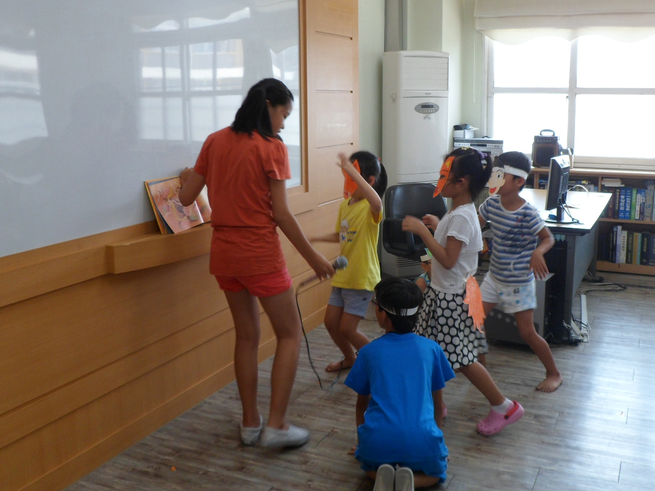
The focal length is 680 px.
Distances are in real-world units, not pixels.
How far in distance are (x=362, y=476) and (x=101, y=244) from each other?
130 cm

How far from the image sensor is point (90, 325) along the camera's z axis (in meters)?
2.57

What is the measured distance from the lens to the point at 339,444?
9.18 feet

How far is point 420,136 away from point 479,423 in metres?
3.04

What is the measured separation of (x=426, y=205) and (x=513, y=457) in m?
1.96

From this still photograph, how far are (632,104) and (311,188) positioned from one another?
342 centimetres

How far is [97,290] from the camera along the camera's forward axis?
102 inches

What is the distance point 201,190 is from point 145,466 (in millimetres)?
1108

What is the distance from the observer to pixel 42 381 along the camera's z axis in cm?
238

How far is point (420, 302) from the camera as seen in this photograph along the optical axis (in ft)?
7.90

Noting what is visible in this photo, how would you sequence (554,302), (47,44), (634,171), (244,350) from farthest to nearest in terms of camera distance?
(634,171) → (554,302) → (244,350) → (47,44)

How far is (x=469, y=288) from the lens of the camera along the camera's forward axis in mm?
2735

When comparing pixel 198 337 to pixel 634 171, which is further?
pixel 634 171

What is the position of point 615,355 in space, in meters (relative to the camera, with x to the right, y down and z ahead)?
(1.60, 0.61, 3.71)

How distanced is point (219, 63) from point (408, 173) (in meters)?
2.60

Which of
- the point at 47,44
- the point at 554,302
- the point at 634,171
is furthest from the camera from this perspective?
the point at 634,171

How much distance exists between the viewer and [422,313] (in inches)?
113

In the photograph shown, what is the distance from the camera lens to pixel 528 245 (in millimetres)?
3103

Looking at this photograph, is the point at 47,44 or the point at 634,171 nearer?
the point at 47,44

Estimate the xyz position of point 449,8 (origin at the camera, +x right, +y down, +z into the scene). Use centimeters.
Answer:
(106, -206, 574)

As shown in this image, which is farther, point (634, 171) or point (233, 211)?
point (634, 171)

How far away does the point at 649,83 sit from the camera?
5707mm

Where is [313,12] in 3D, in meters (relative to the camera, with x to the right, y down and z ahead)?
(-0.08, -1.37, 3.94)
